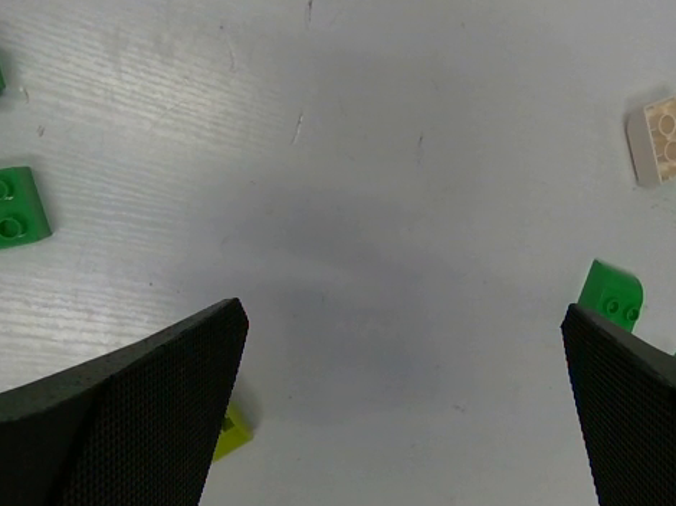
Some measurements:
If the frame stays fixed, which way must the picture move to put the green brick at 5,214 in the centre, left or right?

right

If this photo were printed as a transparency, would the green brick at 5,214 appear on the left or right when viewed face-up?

left

